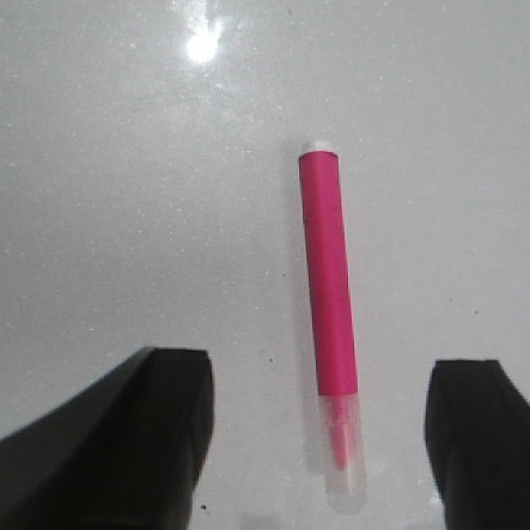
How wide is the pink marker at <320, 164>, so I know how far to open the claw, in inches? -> Close to 0.6 inches.
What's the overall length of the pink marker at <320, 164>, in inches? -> 5.3 inches, roughly.
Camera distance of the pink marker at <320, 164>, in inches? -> Its depth is about 8.8 inches.
